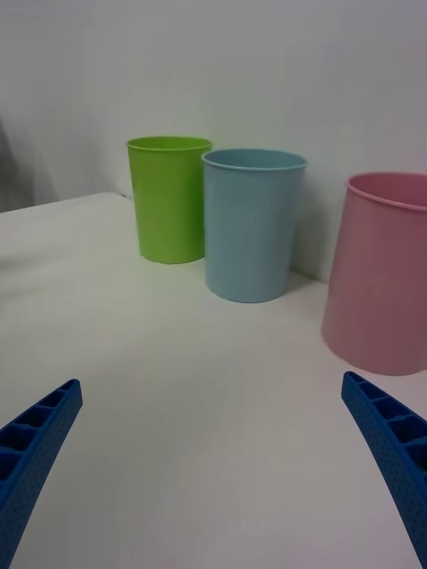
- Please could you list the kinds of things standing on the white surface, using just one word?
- Bins
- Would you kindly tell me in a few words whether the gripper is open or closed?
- It is open.
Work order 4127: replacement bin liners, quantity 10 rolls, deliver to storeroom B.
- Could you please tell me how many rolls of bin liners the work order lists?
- The work order lists 10 rolls of bin liners.
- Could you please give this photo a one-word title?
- Containers
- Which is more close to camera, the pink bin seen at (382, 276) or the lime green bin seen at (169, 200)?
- the pink bin
